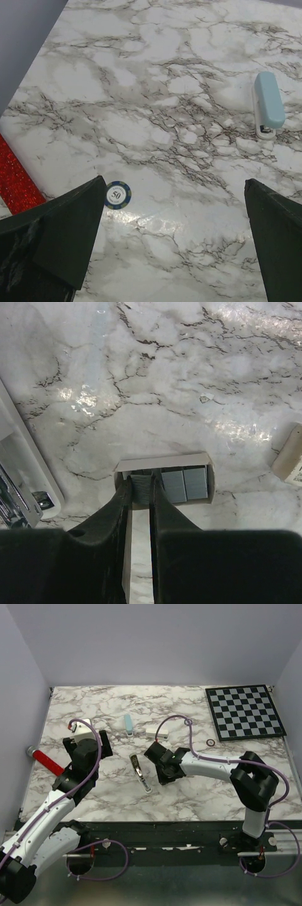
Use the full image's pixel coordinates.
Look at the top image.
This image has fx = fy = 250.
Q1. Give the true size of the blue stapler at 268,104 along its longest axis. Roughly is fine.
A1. 11 cm or so.

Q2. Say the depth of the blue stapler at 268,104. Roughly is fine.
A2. Somewhere near 36 cm.

